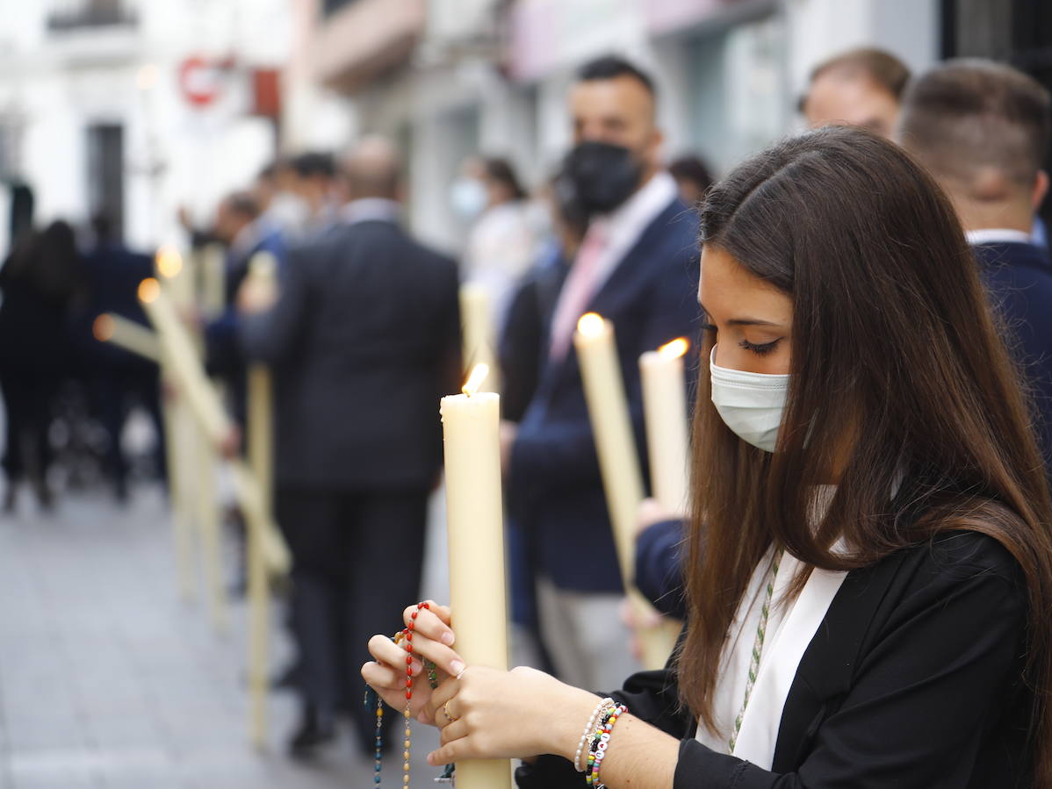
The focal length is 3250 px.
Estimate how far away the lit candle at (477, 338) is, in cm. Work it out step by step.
Edge pixels: (473, 284), (482, 390)
True size ≈ 24.6 cm
Size in the image = √((482 - 473)² + (390 - 284)²) = 106 px
Distance = focal length · true size / size in the image = 3250 · 24.6 / 106 = 754.2 cm
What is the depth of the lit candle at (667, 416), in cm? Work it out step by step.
Edge pixels: (670, 341), (669, 516)
True size ≈ 25.2 cm
Size in the image = √((670 - 669)² + (516 - 341)²) = 175 px
Distance = focal length · true size / size in the image = 3250 · 25.2 / 175 = 468.0 cm
